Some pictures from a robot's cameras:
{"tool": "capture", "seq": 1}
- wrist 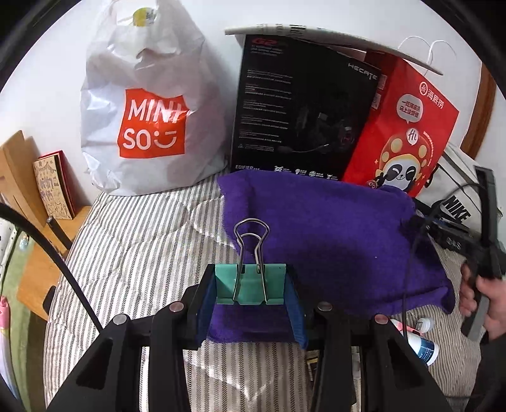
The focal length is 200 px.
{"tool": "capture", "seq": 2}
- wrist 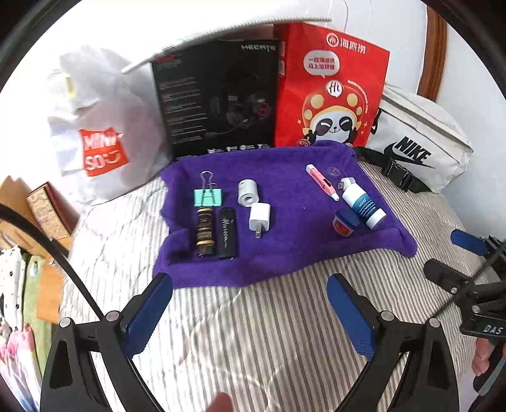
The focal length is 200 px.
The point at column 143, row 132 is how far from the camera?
Around 10.4 in
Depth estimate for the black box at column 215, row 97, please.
Around 11.0 in
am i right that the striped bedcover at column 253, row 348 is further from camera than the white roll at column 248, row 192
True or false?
False
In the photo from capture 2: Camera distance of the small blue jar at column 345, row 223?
Around 9.5 in
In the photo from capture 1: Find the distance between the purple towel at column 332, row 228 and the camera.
Around 10.3 in
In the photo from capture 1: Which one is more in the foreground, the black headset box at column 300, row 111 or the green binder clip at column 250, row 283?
The green binder clip
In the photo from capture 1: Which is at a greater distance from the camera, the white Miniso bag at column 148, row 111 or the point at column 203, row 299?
The white Miniso bag at column 148, row 111
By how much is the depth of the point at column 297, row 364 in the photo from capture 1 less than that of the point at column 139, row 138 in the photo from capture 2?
4.5 in
